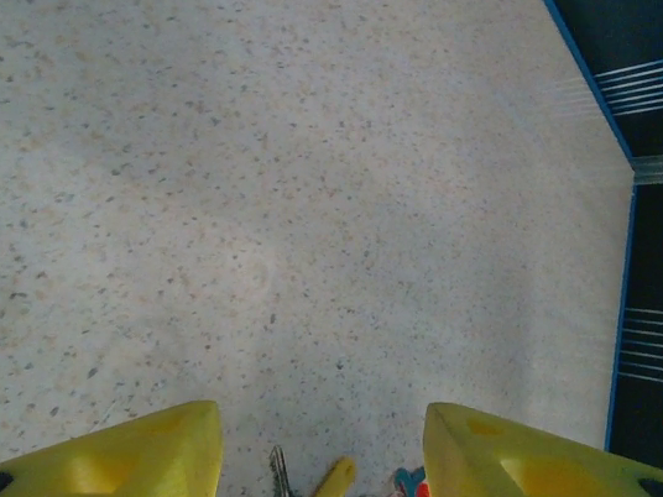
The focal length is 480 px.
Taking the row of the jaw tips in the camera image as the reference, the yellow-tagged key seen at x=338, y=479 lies below it.
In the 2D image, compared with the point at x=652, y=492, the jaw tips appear higher.
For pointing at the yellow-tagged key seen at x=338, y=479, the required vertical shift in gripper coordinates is down.
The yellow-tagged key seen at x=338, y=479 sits 227 mm from the gripper's fingertips.
